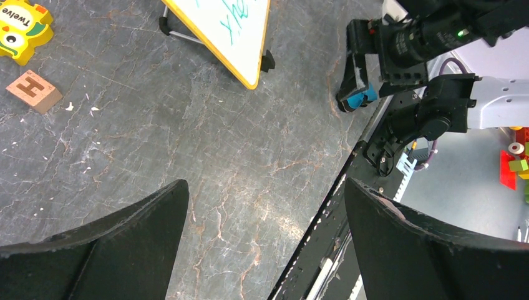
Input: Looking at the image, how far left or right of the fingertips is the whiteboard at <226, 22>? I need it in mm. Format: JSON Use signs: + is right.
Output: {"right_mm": -46}
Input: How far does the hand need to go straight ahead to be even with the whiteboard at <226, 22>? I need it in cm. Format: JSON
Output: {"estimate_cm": 24.0}
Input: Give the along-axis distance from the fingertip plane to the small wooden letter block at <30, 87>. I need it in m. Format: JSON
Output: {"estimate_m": 0.149}
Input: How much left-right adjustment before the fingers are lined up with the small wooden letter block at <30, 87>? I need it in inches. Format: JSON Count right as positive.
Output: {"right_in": -9.7}
